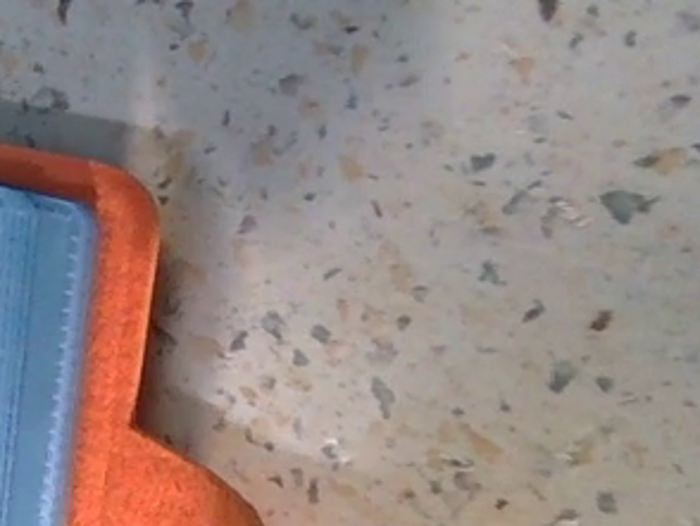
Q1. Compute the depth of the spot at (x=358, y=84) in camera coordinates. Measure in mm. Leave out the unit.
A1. 103

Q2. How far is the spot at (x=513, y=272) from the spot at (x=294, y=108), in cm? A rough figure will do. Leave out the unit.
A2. 3

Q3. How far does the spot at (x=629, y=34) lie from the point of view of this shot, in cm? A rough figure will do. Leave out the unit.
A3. 9

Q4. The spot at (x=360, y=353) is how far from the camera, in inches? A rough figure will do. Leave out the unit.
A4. 4

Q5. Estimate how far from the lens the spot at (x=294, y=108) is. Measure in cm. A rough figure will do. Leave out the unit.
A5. 11

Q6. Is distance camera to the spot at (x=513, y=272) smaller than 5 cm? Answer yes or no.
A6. no

